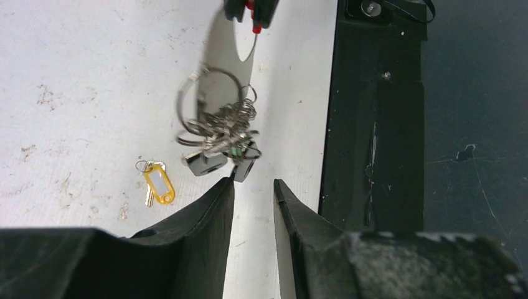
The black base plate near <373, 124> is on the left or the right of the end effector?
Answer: The answer is right.
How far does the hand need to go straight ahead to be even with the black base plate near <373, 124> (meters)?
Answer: The black base plate near <373, 124> is 0.176 m ahead.
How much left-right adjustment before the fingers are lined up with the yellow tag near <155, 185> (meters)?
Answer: Should be 0.120 m left.
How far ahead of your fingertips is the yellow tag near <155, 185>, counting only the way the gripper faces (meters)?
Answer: Roughly 0.086 m.
